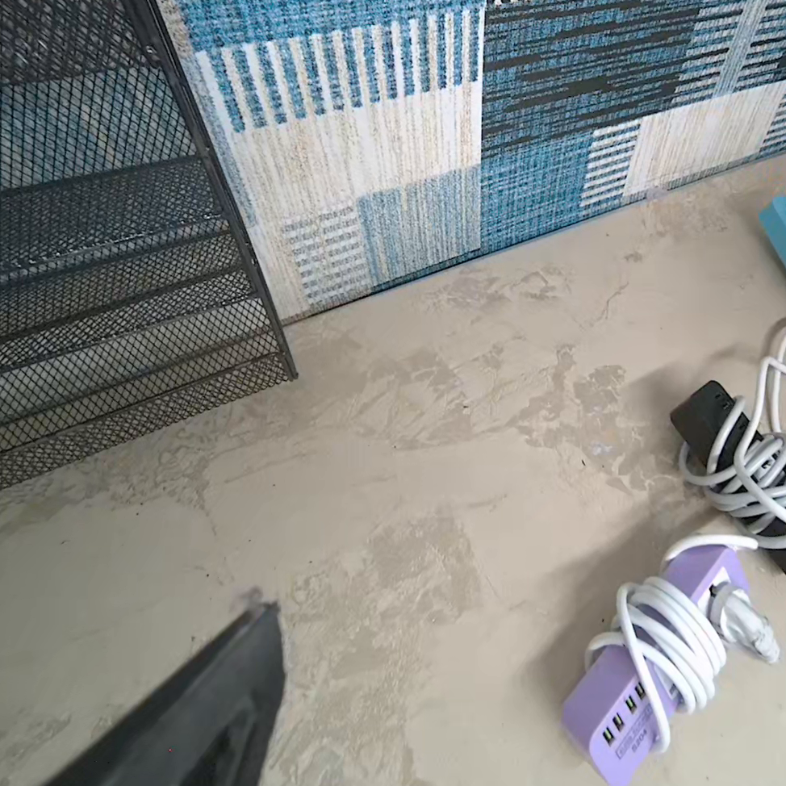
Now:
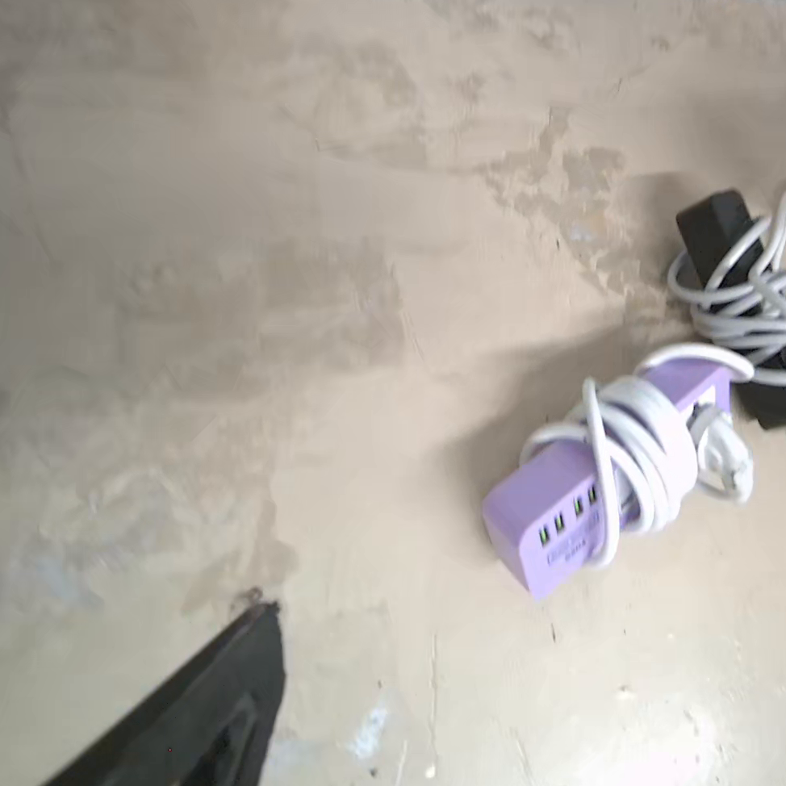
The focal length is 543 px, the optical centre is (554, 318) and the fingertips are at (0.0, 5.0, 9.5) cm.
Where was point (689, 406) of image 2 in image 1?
[705, 591]
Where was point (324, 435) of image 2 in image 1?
[437, 681]
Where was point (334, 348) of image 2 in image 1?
[432, 606]
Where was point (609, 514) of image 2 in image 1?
[656, 705]
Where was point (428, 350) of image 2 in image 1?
[499, 587]
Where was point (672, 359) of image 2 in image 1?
[685, 550]
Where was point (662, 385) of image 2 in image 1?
[678, 578]
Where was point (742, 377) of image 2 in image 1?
[749, 548]
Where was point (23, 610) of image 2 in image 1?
out of view
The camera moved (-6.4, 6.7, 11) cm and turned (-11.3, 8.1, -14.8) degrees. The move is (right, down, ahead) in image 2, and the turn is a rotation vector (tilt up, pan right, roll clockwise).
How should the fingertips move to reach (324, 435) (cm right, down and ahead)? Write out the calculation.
In image 1: (437, 681)
Lens distortion: small, but non-square pixels can throw off triangulation
Depth by eye ≈ 28.3 cm
Right of the camera ≈ -11.9 cm
Down from the camera ≈ 5.7 cm
From the fingertips = (right, down, depth) − fingertips = (-11.9, 5.7, 28.3) − (0.0, 5.0, 9.5) = (-11.9, 0.7, 18.8) cm
Would closing now pinch that exact spot? no
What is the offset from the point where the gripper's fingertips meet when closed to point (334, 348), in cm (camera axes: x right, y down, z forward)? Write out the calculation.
In image 1: (432, 606)
Lens distortion: small, but non-square pixels can throw off triangulation
Depth by eye ≈ 30.0 cm
Right of the camera ≈ -12.1 cm
Down from the camera ≈ 1.5 cm
From the fingertips = (right, down, depth) − fingertips = (-12.1, 1.5, 30.0) − (0.0, 5.0, 9.5) = (-12.1, -3.5, 20.5) cm
Would closing now pinch that exact spot? no
